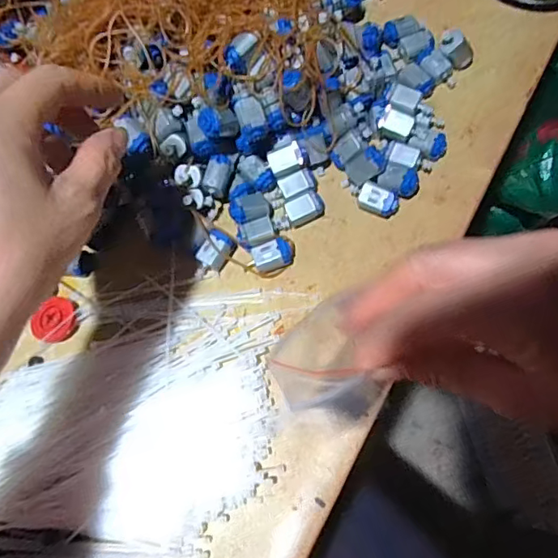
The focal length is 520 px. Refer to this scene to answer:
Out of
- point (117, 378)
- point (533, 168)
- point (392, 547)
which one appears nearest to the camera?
point (117, 378)

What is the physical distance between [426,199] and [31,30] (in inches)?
13.13

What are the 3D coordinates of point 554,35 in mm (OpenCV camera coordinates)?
(225, -199, 416)

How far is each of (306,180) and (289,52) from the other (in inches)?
3.42

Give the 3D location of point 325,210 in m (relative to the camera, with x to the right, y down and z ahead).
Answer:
(0.035, -0.051, 0.387)

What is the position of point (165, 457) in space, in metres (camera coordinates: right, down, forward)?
(-0.070, 0.111, 0.324)

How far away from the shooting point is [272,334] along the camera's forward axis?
0.35 metres

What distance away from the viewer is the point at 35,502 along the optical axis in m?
0.32

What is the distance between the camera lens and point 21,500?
32.4cm

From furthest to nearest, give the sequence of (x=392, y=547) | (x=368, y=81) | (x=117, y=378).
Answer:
(x=392, y=547)
(x=368, y=81)
(x=117, y=378)

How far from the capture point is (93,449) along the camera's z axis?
332mm

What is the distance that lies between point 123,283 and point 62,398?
0.288 feet

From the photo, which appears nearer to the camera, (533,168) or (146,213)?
(146,213)

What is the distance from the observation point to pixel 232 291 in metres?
0.37

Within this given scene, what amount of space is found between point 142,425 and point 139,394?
2.1 cm

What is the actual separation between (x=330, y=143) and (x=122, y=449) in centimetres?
25.4

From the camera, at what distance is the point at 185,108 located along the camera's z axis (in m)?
0.37

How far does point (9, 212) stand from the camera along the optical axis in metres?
0.22

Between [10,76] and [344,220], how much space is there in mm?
224

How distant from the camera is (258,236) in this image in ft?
1.20

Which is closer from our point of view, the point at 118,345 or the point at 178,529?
the point at 178,529

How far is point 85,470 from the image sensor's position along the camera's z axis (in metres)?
0.33

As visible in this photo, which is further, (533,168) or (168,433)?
(533,168)
